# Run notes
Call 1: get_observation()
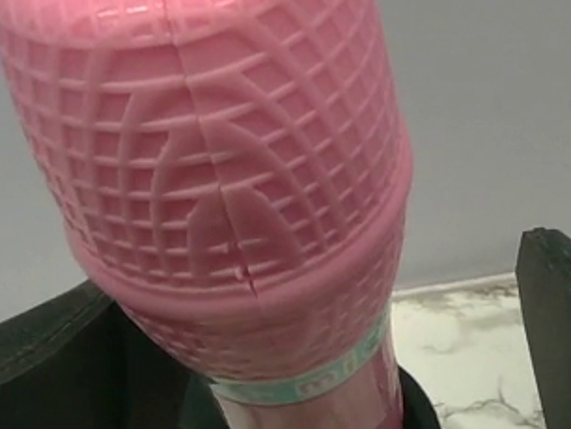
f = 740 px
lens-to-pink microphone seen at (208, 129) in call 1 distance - 6.8cm
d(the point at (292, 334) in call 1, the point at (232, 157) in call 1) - 2.9cm
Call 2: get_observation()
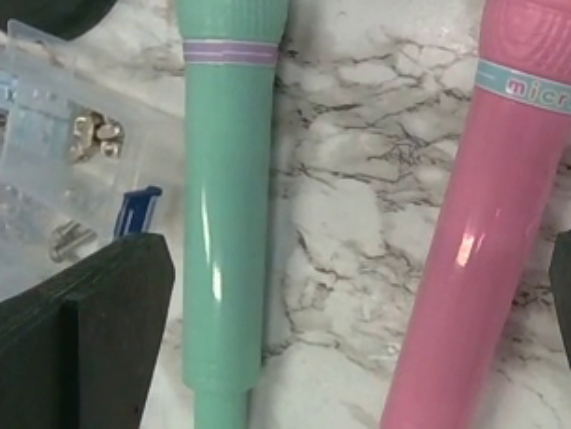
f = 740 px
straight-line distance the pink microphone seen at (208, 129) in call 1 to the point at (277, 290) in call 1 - 2.2cm
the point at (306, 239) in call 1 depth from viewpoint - 7.9cm
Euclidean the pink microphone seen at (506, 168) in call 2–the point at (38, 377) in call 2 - 16.4cm
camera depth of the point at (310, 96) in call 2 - 30.0cm
